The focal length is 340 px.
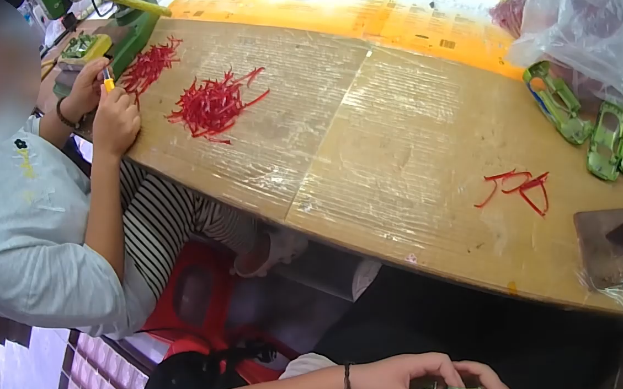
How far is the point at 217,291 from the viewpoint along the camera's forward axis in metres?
1.082

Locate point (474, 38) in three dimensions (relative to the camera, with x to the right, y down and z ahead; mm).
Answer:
(258, -262, 472)

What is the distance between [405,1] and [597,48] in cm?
41.1

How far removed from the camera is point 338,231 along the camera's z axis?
0.377 metres

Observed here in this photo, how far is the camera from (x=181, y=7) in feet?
2.223

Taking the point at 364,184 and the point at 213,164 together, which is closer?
the point at 364,184

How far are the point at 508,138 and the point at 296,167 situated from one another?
0.912ft

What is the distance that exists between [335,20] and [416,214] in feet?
1.249

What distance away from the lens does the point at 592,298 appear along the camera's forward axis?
0.898 feet

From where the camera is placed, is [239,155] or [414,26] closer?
[239,155]

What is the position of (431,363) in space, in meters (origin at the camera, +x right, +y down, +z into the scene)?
(0.127, 0.199, 0.340)

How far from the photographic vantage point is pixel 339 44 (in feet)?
1.657

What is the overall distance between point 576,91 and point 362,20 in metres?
0.369

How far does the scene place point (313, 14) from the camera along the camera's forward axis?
0.557m

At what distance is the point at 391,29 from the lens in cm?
50.6

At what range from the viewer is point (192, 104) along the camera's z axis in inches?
19.24

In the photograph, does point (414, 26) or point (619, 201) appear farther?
point (414, 26)

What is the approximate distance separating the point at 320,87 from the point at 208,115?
0.553 ft

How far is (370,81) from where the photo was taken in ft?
1.505

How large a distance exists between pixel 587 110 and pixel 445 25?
10.94 inches

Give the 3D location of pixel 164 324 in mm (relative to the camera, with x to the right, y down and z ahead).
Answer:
(-376, 310, 737)
